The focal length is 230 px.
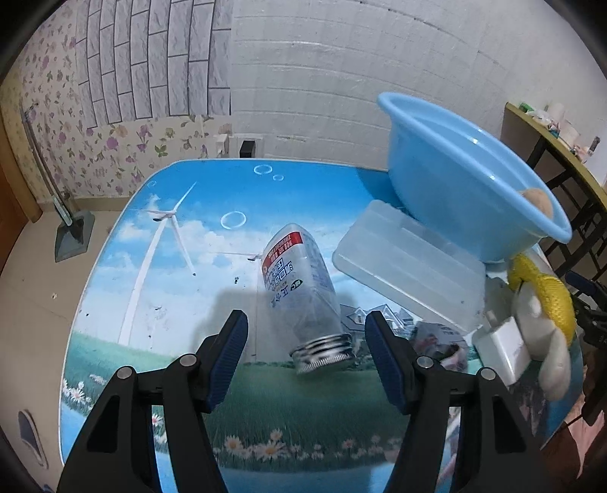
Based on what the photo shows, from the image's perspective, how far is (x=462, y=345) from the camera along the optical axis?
0.086 metres

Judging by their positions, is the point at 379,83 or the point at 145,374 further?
the point at 379,83

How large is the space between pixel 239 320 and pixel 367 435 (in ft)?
0.312

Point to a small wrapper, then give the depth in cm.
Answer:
[440, 341], 10.1 cm

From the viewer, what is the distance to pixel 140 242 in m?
0.159

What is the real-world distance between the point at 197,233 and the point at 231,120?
0.606 metres

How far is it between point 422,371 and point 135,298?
17.1 cm

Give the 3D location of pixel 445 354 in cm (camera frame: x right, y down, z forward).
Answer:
(6.6, 4.8, 8.8)

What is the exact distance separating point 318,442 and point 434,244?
0.492 feet

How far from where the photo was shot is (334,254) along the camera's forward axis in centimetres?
15.7

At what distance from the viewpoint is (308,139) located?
0.670m

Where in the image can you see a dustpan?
[72,235]

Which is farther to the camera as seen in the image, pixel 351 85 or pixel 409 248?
pixel 351 85

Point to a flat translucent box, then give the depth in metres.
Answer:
(409, 265), 0.139 metres

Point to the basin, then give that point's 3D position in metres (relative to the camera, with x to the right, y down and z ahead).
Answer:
[455, 182], at (0.107, -0.051, 0.136)

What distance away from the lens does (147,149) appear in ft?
2.160

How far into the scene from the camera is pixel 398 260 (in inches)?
5.52

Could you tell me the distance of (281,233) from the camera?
0.438 feet

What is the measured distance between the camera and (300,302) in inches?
4.34

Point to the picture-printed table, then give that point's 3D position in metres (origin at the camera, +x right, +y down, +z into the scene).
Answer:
(182,273), at (-0.086, 0.014, 0.148)

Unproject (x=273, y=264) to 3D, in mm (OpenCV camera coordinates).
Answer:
(-17, 6, 128)

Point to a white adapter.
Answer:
(500, 341)
